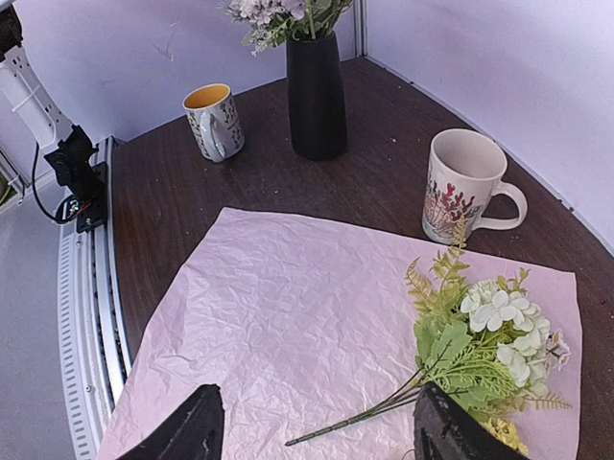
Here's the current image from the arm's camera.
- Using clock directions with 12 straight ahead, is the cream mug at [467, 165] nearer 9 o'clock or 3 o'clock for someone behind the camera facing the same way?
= 3 o'clock
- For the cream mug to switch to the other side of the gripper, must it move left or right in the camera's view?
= left
